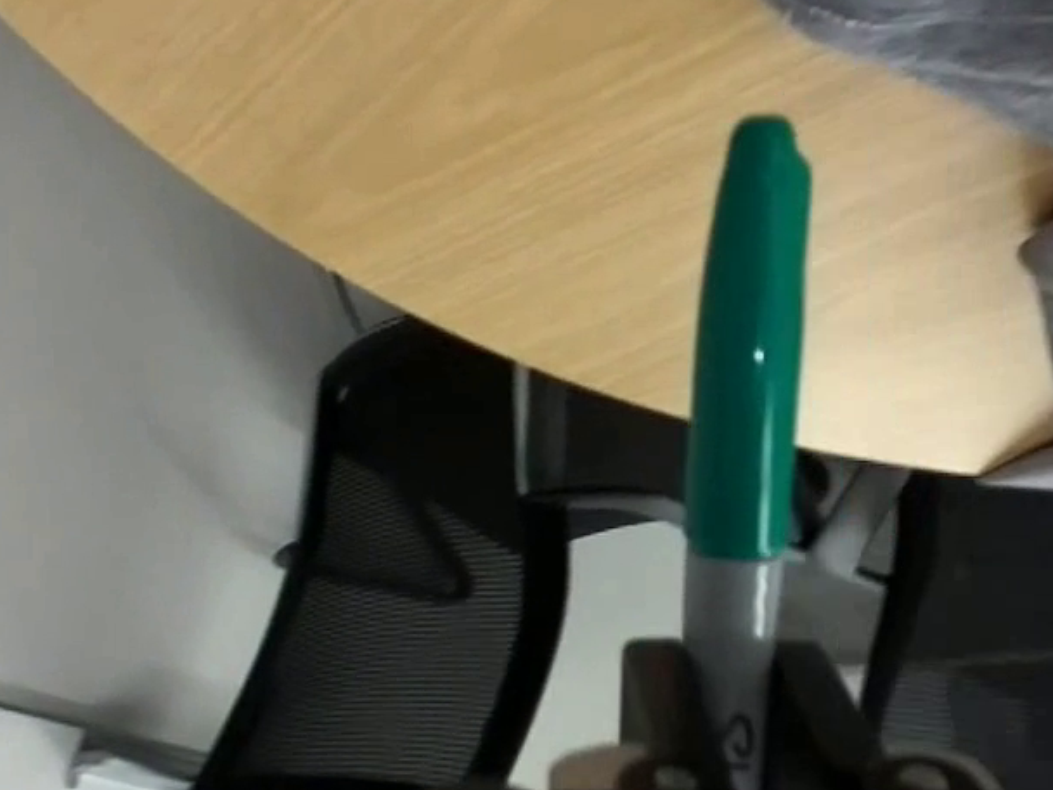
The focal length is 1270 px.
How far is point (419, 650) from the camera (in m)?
1.22
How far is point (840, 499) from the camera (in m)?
1.22
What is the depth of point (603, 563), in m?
2.07
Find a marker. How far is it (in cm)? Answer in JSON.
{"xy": [761, 219], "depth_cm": 15.2}
